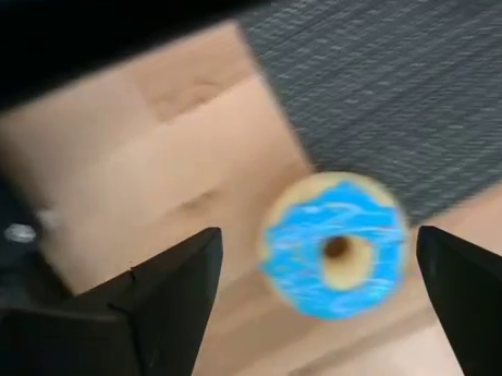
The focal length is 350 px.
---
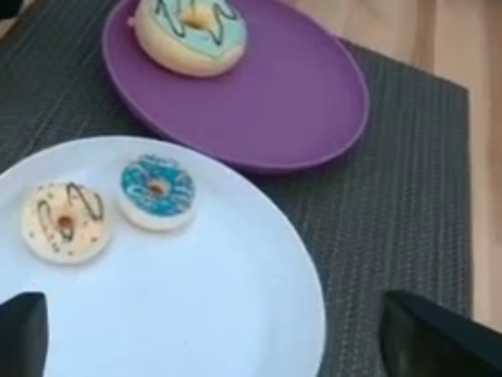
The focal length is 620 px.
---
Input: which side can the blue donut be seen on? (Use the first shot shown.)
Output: Right.
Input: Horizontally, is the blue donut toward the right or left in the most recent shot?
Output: Left.
